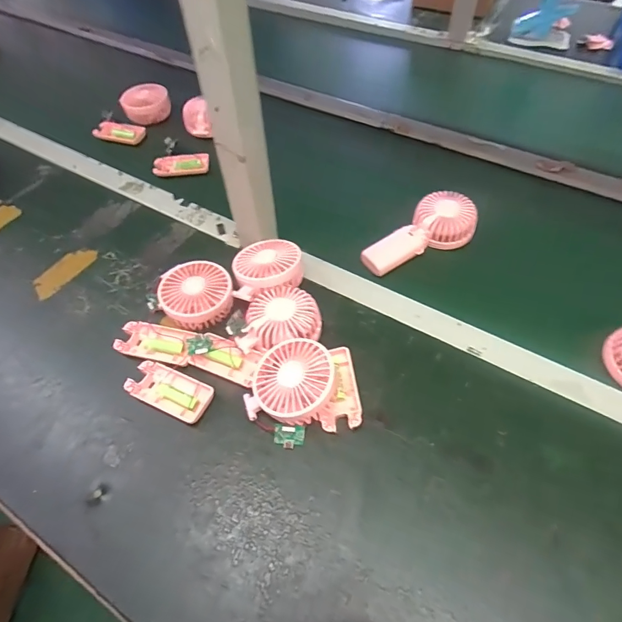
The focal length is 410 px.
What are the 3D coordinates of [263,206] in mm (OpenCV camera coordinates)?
(-61, -135, 527)

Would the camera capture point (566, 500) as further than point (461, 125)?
No

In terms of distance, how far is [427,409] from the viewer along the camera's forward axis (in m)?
0.447

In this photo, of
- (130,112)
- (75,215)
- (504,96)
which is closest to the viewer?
(75,215)

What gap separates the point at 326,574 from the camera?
0.358 metres

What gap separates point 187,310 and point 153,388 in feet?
0.318

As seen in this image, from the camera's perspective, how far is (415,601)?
1.136 ft

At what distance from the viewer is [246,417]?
43.4 cm

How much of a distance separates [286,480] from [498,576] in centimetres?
20.4

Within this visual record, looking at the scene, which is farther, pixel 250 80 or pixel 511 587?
pixel 250 80

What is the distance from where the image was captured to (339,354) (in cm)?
46.8

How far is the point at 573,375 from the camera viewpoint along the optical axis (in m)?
0.467

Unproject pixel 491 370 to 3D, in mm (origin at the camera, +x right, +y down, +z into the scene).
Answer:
(209, 69, 472)

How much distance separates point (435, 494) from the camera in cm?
39.4

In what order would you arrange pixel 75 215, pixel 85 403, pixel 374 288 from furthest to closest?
pixel 75 215
pixel 374 288
pixel 85 403

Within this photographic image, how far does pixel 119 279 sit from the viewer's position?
1.860ft

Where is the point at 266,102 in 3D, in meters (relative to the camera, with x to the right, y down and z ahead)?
(-0.086, -0.406, 0.794)

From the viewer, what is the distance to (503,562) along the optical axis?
0.359 meters

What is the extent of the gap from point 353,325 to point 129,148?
0.584m

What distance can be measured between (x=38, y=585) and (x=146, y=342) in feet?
2.707

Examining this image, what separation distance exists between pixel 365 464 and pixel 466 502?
0.100 m

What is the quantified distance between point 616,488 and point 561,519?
7.0cm

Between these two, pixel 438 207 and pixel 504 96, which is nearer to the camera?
pixel 438 207
